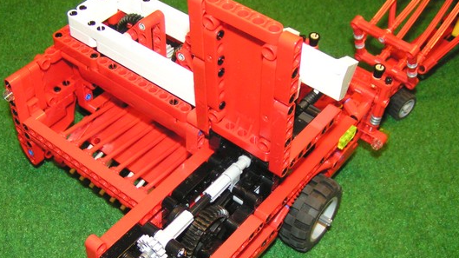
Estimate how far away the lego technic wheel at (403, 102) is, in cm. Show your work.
Endpoints: (411, 91), (392, 117)
Actual size ≈ 2.4 cm
Size in pixels = sqrt((411 - 392)^2 + (117 - 91)^2) = 32 px
Focal length ≈ 610 px
Depth = focal length * actual size / size in pixels = 610 * 2.4 / 32 = 45.8 cm
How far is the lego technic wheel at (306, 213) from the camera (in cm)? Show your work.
Endpoints: (333, 179), (290, 247)
Actual size ≈ 4.6 cm
Size in pixels = sqrt((333 - 290)^2 + (247 - 179)^2) = 80 px
Depth = focal length * actual size / size in pixels = 610 * 4.6 / 80 = 35.1 cm
